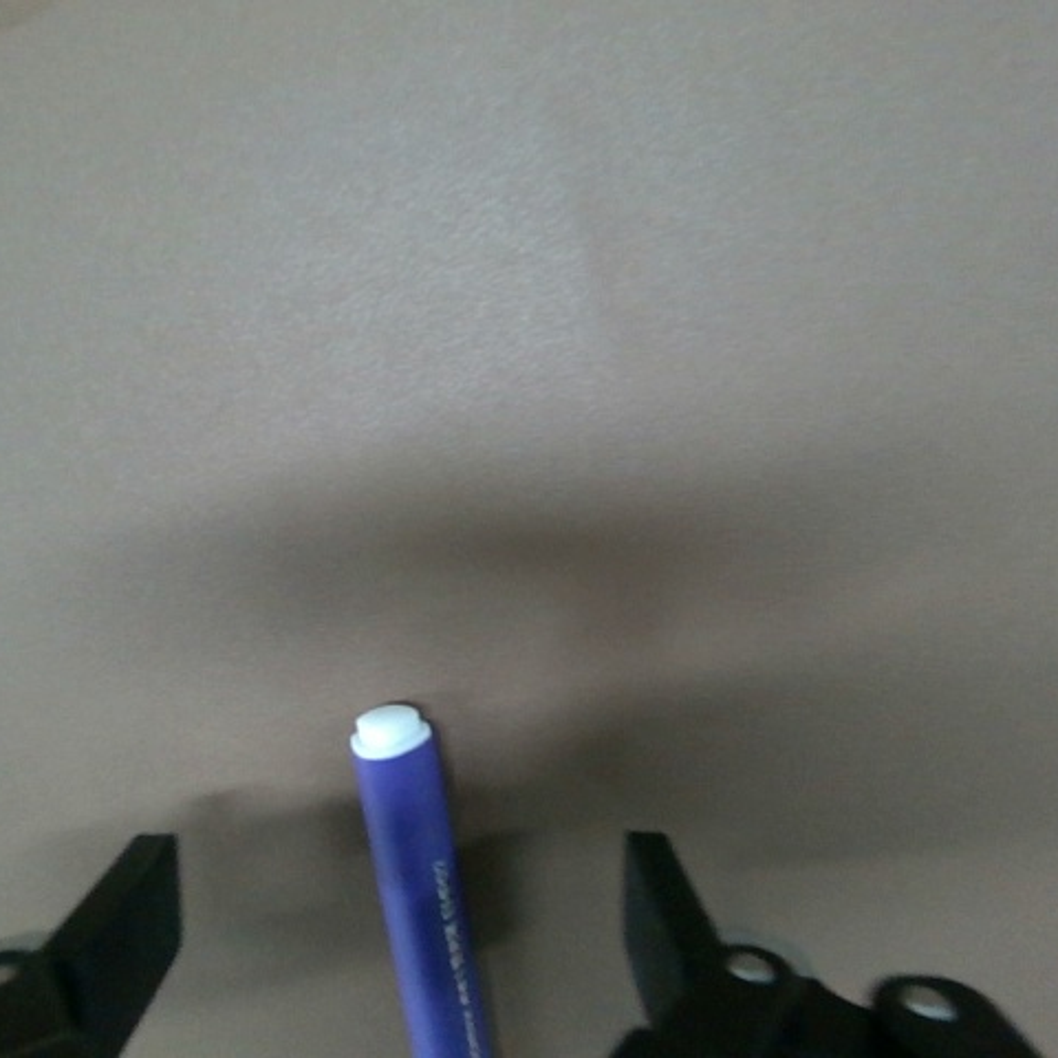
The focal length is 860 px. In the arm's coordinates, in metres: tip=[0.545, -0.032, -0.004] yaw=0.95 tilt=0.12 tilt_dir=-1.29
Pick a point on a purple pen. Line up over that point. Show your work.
Purple pen: pixel (413, 871)
Where the gripper would land: (400, 861)
Offset right in the image ≈ 0.003 m
Offset up in the image ≈ 0.001 m
Image right, in the arm's axes = (cos(yaw), sin(yaw)) = (cos(0.95), sin(0.95)) = (0.582, 0.813)
Image up, in the arm's axes = (-sin(yaw), cos(yaw)) = (-0.813, 0.582)
Move = offset right · image right + offset up · image up = 0.003 · (0.582, 0.813) + 0.001 · (-0.813, 0.582) = (0.001, 0.003) m
New position = tip + move = (0.545, -0.032) + (0.001, 0.003) = (0.546, -0.029) m
Length of the move = √(0.001² + 0.003²) = 0.003 m
Lined up before moving (within 0.02 m)? 0.003 < 0.02, so yes
